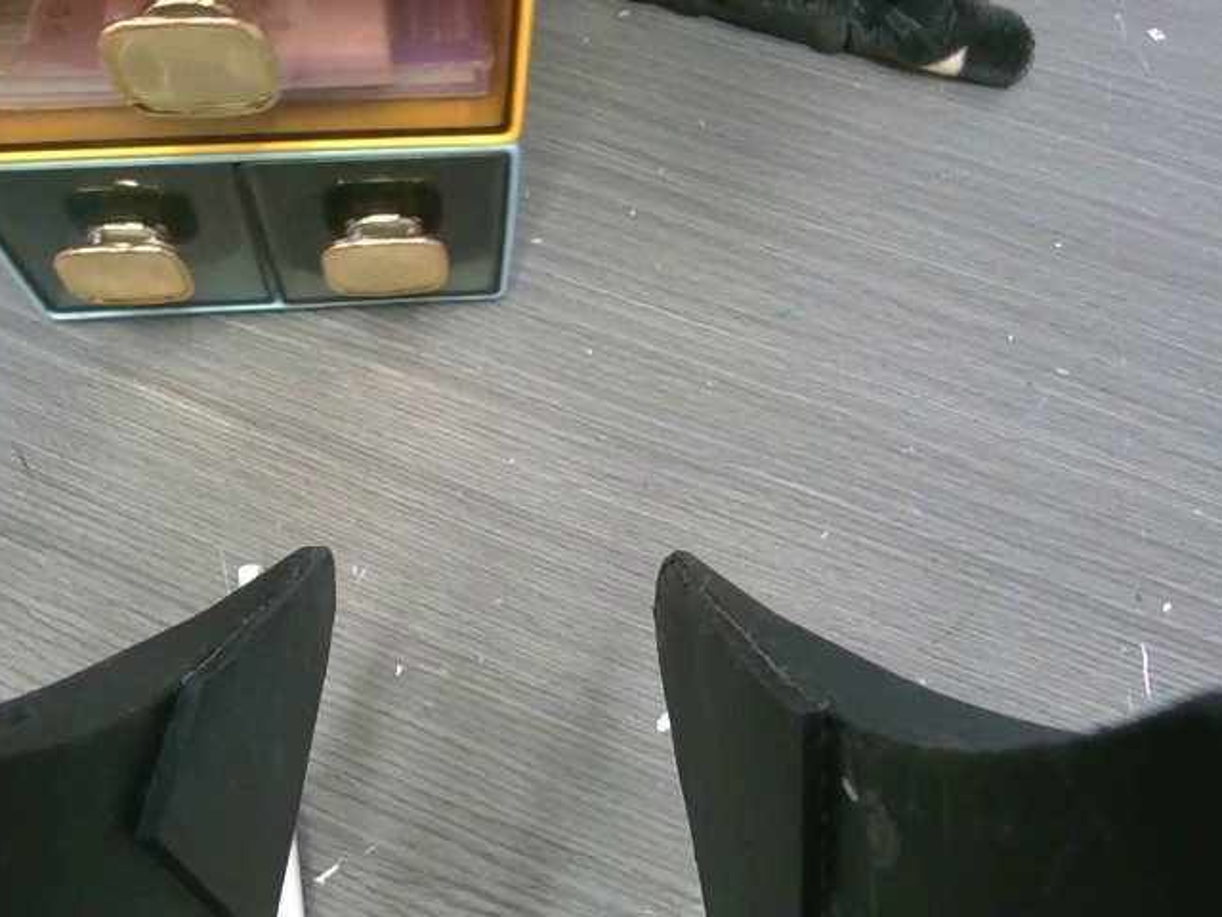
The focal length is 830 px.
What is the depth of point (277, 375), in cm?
28.9
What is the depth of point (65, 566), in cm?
25.5
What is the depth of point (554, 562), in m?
0.26
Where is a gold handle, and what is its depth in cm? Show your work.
Location: (382, 258)
Edges: (323, 255), (447, 255)
Span in the image = 447 − 323 = 124 px
Physical span ≈ 3.9 cm
Depth = focal length × physical span ÷ span in the image = 830 × 3.9 ÷ 124 = 26.1 cm
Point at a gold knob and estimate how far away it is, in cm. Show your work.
Location: (191, 62)
Edges: (104, 58), (275, 58)
Span in the image = 275 − 104 = 171 px
Physical span ≈ 4.0 cm
Depth = focal length × physical span ÷ span in the image = 830 × 4.0 ÷ 171 = 19.4 cm
